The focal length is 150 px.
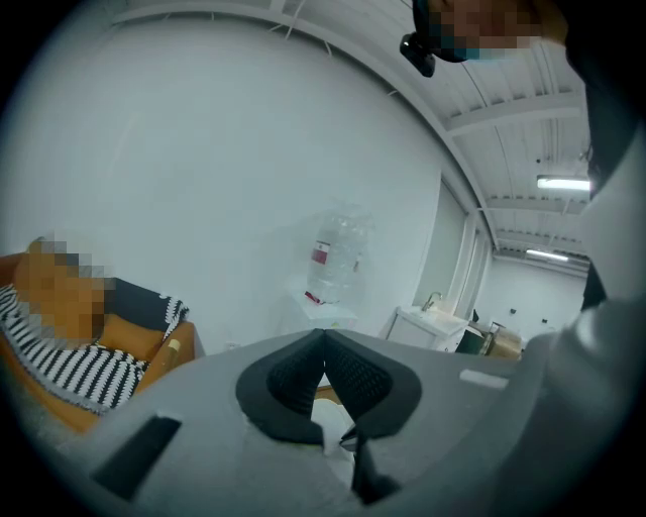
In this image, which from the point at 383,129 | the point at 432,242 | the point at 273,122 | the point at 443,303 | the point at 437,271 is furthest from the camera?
the point at 443,303

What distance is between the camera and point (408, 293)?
1.393 m

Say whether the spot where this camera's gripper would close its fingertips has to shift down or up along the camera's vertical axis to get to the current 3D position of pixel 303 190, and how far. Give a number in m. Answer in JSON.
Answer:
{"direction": "up", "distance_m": 0.426}

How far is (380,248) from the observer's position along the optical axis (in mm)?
1115

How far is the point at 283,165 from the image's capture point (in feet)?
2.447

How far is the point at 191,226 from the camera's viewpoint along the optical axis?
2.018ft

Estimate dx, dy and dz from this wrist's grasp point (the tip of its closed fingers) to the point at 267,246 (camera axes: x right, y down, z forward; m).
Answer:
(-0.306, -0.105, 0.681)

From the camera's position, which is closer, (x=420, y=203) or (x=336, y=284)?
(x=336, y=284)

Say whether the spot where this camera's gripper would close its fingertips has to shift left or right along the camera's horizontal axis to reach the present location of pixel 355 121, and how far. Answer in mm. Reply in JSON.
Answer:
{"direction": "right", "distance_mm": 222}

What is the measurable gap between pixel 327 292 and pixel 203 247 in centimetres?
66.8

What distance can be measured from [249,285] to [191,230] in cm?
41.9

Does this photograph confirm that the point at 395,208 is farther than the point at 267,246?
Yes

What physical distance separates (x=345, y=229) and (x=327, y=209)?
0.256m

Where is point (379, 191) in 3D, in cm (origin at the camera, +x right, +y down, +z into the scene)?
(40.6, -47.7, 103.3)

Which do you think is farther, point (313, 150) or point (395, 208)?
point (395, 208)

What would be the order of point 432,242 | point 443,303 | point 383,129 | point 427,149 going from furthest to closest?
point 443,303, point 432,242, point 427,149, point 383,129

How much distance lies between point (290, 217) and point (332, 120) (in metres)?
0.719

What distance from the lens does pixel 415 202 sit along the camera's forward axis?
1.230 meters

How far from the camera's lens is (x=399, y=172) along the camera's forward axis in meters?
1.097

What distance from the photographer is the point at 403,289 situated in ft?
4.382

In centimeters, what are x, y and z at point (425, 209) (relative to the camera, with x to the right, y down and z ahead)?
(101.3, -46.7, 132.1)

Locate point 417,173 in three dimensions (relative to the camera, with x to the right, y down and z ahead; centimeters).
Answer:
(88.2, -78.5, 120.1)

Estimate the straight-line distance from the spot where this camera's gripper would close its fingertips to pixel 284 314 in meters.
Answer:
0.870

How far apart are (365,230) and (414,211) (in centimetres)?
83.7

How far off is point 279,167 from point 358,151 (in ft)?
1.853

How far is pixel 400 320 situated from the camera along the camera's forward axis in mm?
1290

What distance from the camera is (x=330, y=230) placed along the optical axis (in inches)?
28.16
